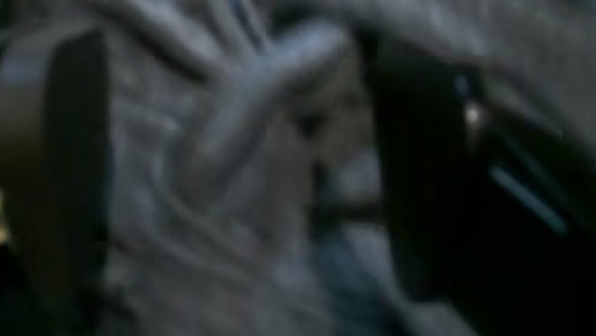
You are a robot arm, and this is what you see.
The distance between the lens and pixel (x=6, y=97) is 7.7 cm.
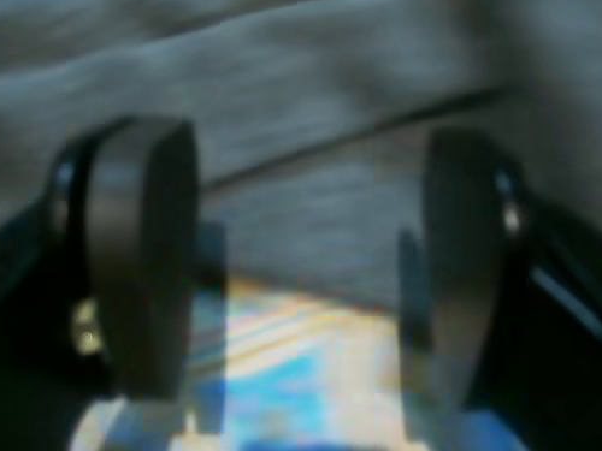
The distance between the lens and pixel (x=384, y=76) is 15.6 cm.
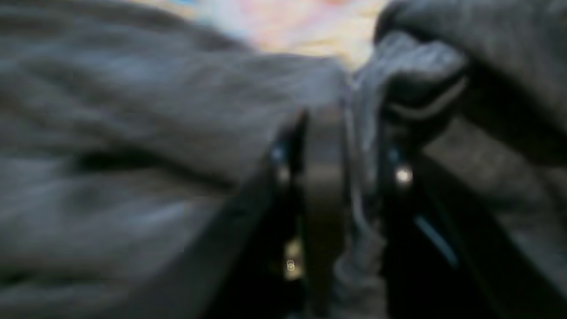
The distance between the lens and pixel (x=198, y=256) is 7.6 cm.
